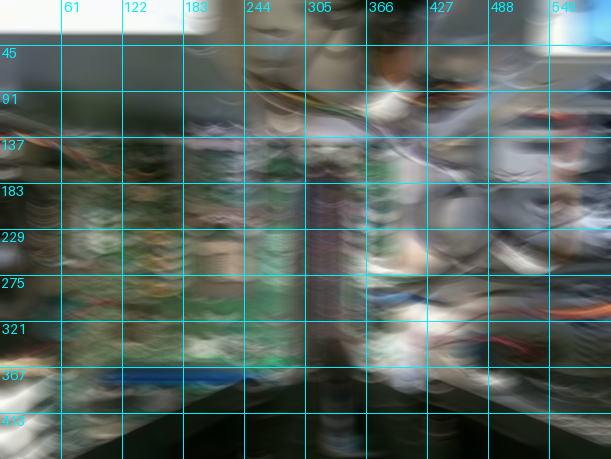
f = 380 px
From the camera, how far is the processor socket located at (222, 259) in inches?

10.4in

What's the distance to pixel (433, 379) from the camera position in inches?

4.5in

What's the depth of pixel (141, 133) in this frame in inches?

10.5in

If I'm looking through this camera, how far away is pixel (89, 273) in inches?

10.5in

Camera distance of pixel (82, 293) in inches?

10.5in

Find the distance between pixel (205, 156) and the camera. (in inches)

10.3in

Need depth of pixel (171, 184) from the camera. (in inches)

10.3in

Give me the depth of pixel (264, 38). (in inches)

10.4in

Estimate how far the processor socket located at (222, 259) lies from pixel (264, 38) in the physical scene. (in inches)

6.2in

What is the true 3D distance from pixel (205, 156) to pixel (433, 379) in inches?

8.2in

